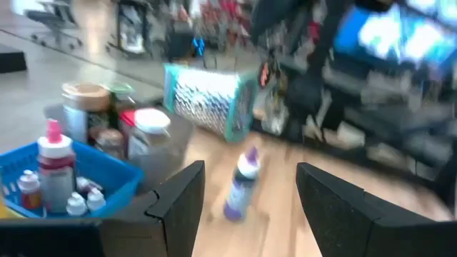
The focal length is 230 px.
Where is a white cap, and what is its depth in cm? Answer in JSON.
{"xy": [151, 118], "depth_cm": 32.5}
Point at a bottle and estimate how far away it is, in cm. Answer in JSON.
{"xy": [237, 203], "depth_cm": 33.0}
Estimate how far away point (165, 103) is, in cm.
60.7
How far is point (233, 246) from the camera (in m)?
0.30
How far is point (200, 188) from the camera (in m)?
0.09
